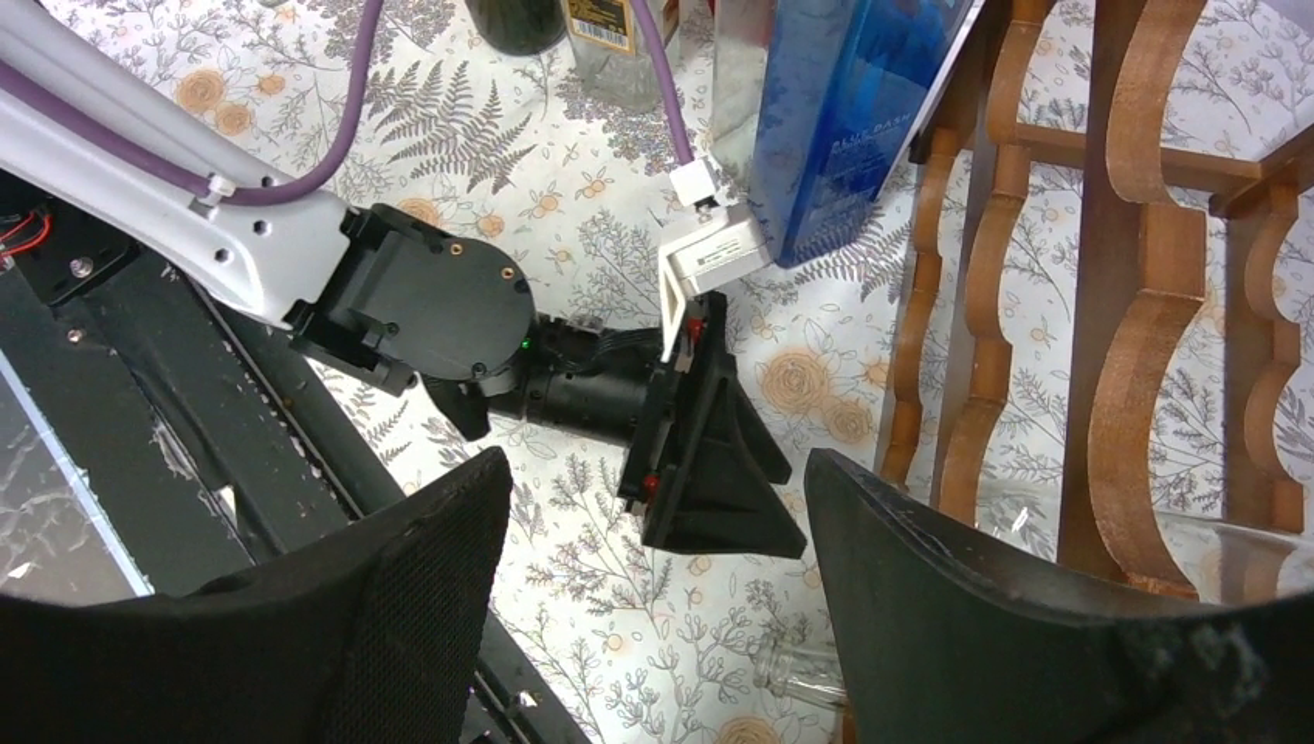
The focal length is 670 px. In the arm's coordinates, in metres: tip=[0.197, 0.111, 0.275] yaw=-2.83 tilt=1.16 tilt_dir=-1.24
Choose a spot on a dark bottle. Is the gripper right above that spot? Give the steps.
Dark bottle: pixel (518, 34)
Where the gripper would land: (681, 524)
Error right in the picture ≈ -0.117 m
Error up in the picture ≈ 0.358 m
Picture right, in the arm's axes = (cos(yaw), sin(yaw)) = (cos(-2.83), sin(-2.83)) = (-0.952, -0.307)
Picture up, in the arm's axes = (-sin(yaw), cos(yaw)) = (0.307, -0.952)
Move = error right × picture right + error up × picture up = -0.117 × (-0.952, -0.307) + 0.358 × (0.307, -0.952) = (0.221, -0.305) m
Target = tip + move = (0.197, 0.111) + (0.221, -0.305) = (0.418, -0.194) m
Distance to move = √(0.221² + (-0.305)²) = 0.377 m
Lined up (within 0.02 m)? 0.377 ≥ 0.02, so no
